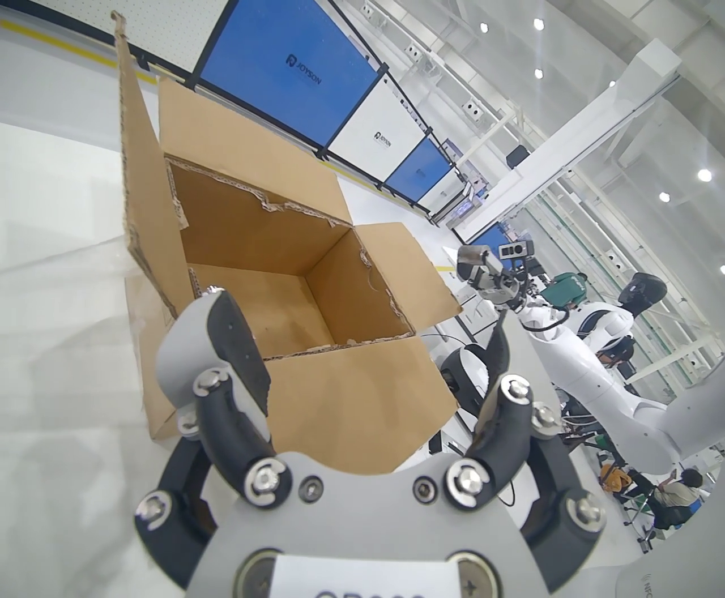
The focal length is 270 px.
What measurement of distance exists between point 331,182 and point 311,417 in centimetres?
43.3

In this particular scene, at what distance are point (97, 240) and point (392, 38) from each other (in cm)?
762.4

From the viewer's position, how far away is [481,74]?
6.449 meters

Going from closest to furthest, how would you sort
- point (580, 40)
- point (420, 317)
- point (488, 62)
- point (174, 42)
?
point (420, 317)
point (174, 42)
point (580, 40)
point (488, 62)

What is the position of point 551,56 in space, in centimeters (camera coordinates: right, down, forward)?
(426.0, -569.1, 579.0)

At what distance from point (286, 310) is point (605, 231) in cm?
973.9

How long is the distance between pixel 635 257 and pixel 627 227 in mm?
833

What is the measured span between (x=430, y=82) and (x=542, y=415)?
8186 millimetres

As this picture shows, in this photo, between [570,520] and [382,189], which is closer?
[570,520]

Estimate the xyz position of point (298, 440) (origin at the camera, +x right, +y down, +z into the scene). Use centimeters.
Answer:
(-4.9, 9.9, 18.7)

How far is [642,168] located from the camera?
6570 millimetres

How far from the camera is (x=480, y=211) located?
7.010 meters

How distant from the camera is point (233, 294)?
1.341 feet

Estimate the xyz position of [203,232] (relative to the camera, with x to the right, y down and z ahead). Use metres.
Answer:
(-0.230, -0.094, 0.368)

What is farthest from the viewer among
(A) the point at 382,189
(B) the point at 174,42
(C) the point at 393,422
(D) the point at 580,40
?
(D) the point at 580,40

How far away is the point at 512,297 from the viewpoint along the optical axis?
529 mm

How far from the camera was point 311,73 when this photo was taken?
7.543 feet

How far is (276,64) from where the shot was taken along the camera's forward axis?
209.6 centimetres

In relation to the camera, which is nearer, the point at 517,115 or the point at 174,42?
the point at 174,42

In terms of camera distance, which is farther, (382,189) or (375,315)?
(382,189)

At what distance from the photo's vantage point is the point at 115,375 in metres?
0.264

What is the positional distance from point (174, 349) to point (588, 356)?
719 millimetres

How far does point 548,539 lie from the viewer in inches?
2.34
